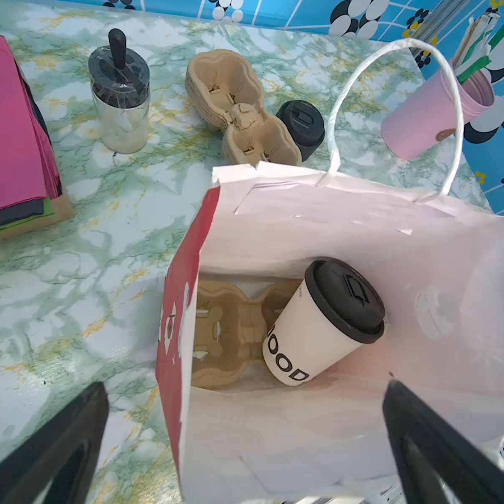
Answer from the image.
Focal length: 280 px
**Going by the picture, should the takeout coffee at (332, 317) be shifted right or left to make it less off-centre?**
left

**Which side should I shove the takeout coffee at (332, 317) from, left or right, so it slides out of the frame across the closer side edge?**
left

